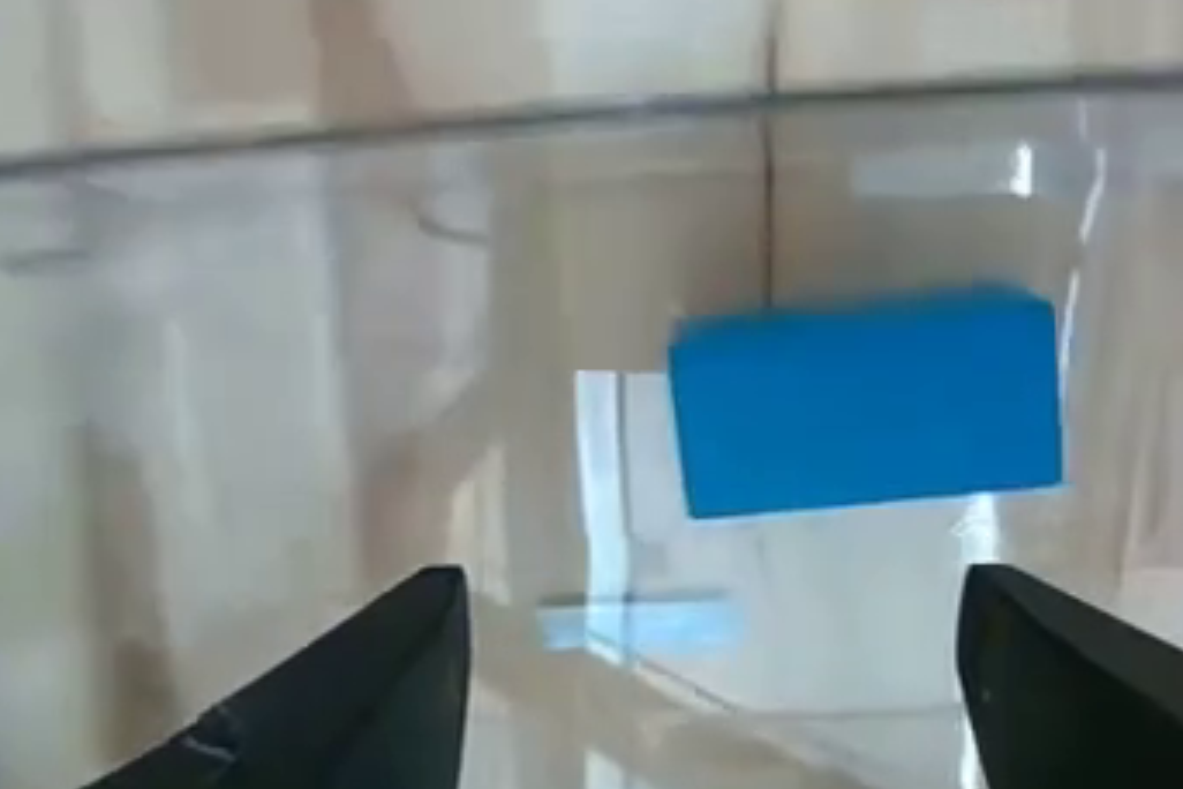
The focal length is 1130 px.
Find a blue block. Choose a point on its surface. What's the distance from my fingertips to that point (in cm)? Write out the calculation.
Where the fingertips would meet: at (745, 622), depth ≈ 10.9 cm
Blue block: at (869, 403), depth ≈ 17.7 cm
Forward = object depth − fingertip depth = 17.7 − 10.9 = 6.8 cm
Right of the fingertips ≈ 2.6 cm
Down from the fingertips ≈ -2.3 cm
Total distance = √(forward² + right² + down²) = √(6.8² + 2.6² + (-2.3)²) = 7.6 cm
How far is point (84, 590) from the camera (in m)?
0.238
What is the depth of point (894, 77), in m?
0.195
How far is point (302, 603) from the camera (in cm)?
23.4
